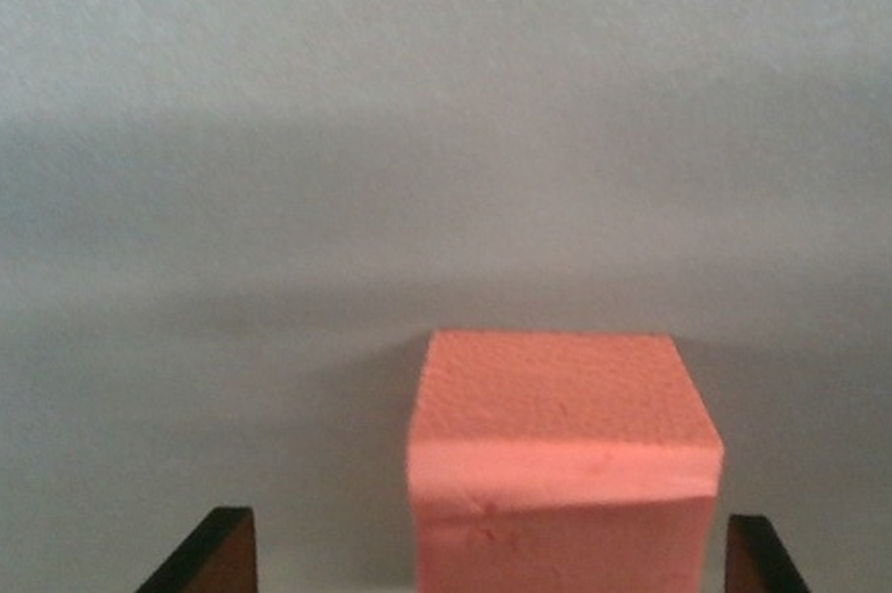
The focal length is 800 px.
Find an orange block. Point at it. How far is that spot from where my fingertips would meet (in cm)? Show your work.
Where the fingertips would meet: pixel (491, 559), depth ≈ 16.4 cm
Orange block: pixel (565, 454), depth ≈ 14.4 cm
Ahead = object depth − fingertip depth = 14.4 − 16.4 = -2.0 cm
Right of the fingertips ≈ 1.5 cm
Down from the fingertips ≈ -2.7 cm
Distance = √(ahead² + right² + down²) = √((-2.0)² + 1.5² + (-2.7)²) = 3.7 cm
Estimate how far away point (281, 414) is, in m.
0.20
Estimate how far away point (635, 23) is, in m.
0.18
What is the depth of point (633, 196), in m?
0.19
